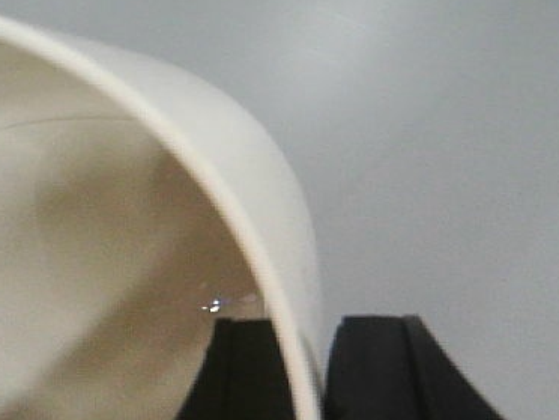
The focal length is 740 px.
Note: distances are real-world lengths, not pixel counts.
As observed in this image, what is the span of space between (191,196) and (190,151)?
84mm

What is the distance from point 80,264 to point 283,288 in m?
0.105

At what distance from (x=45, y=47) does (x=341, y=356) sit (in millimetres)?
56

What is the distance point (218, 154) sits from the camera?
10.3 centimetres

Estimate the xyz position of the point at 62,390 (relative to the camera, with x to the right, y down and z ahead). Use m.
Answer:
(-0.052, 0.043, 0.186)

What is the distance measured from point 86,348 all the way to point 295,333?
0.108 m

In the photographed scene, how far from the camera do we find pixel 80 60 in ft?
0.318

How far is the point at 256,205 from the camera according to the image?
10.4 cm

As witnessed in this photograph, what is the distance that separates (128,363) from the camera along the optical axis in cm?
18.4

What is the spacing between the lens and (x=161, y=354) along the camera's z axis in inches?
7.19

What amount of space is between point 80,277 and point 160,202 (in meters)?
0.028

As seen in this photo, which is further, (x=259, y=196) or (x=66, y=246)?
(x=66, y=246)

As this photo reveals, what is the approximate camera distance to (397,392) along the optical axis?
93 millimetres

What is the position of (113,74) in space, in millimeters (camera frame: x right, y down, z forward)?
(-22, -18, 97)

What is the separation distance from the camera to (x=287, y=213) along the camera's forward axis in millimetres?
128

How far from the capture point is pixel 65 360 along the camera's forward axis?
187 mm

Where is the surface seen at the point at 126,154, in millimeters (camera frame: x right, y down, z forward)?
(-37, -13, 180)

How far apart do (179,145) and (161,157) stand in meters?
0.086

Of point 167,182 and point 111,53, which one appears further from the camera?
point 167,182

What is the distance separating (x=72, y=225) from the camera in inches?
7.27
